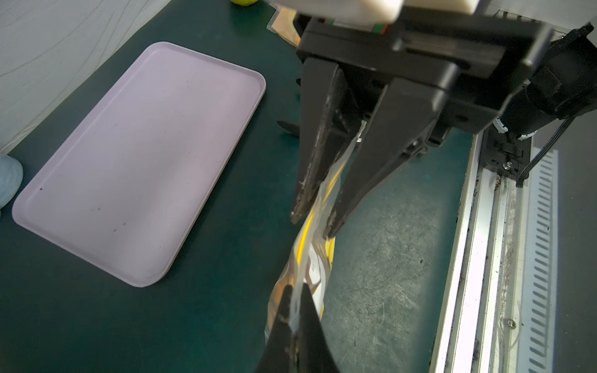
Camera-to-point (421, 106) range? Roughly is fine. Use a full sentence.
Point (421, 106) appears at a camera distance of 9 centimetres.
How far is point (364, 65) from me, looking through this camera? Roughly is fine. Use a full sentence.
The z-distance from the camera to point (364, 65) is 10 centimetres.
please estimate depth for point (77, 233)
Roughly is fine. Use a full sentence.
Measured from the camera, point (77, 233) is 31 centimetres away.
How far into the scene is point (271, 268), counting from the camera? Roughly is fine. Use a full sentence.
The camera sees point (271, 268) at a depth of 29 centimetres.
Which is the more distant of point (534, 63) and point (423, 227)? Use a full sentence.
Between point (534, 63) and point (423, 227), the one lying at greater depth is point (423, 227).
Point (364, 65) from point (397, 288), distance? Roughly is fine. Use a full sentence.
From point (364, 65) to point (397, 288) it is 29 centimetres.
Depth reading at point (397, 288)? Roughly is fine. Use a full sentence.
The distance between the lens and point (397, 288) is 28 centimetres.
